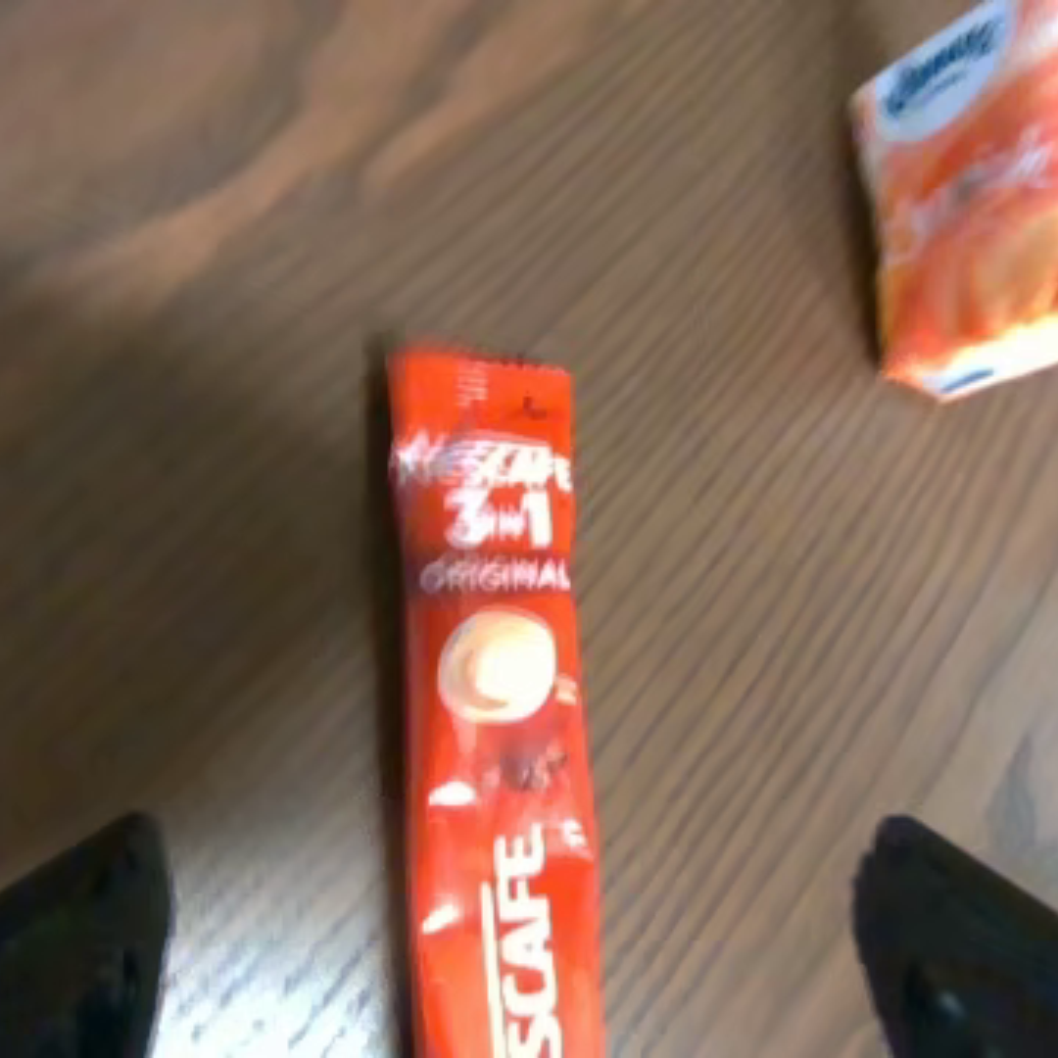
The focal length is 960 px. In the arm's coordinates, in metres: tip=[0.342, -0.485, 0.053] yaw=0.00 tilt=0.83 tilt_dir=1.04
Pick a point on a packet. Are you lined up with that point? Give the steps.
Packet: pixel (1000, 127)
Spot straight below the gripper: (320, 832)
Error right in the picture ≈ 0.117 m
Error up in the picture ≈ 0.134 m
Picture right, in the arm's axes = (cos(yaw), sin(yaw)) = (cos(0.00), sin(0.00)) = (1.000, 0.000)
Picture up, in the arm's axes = (-sin(yaw), cos(yaw)) = (0.000, 1.000)
Move = error right × picture right + error up × picture up = 0.117 × (1.000, 0.000) + 0.134 × (0.000, 1.000) = (0.117, 0.134) m
Target = tip + move = (0.342, -0.485) + (0.117, 0.134) = (0.459, -0.351) m
Distance to move = √(0.117² + 0.134²) = 0.178 m
Lined up (within 0.02 m)? 0.178 ≥ 0.02, so no
